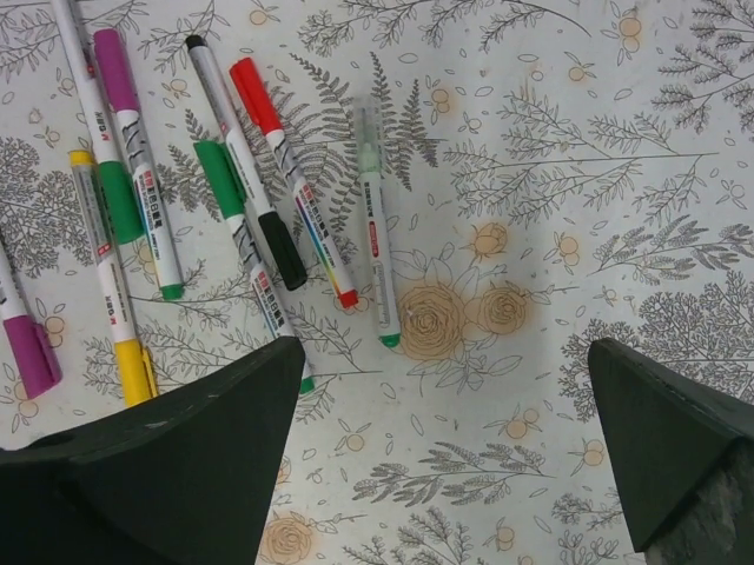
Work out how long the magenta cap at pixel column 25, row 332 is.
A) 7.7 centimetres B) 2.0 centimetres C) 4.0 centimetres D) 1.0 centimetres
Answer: C)
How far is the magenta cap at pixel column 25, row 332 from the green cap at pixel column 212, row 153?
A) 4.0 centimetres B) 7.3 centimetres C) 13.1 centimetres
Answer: C)
